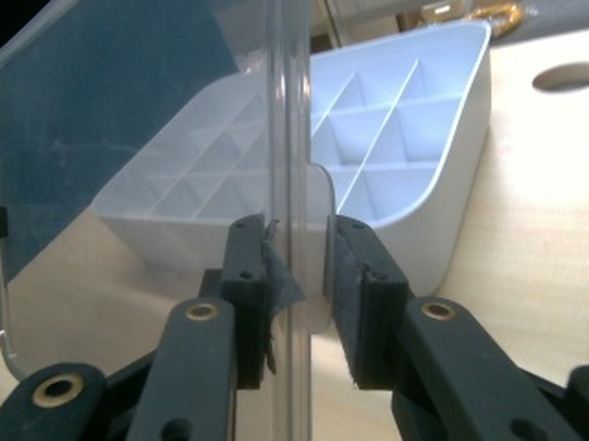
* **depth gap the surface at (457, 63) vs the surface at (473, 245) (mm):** 91
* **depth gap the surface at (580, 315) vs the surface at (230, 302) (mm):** 138
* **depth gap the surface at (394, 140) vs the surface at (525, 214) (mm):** 66
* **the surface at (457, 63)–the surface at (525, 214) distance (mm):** 159
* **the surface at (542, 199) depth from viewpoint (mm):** 272
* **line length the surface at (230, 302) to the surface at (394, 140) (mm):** 287
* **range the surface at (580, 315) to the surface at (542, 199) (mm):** 86
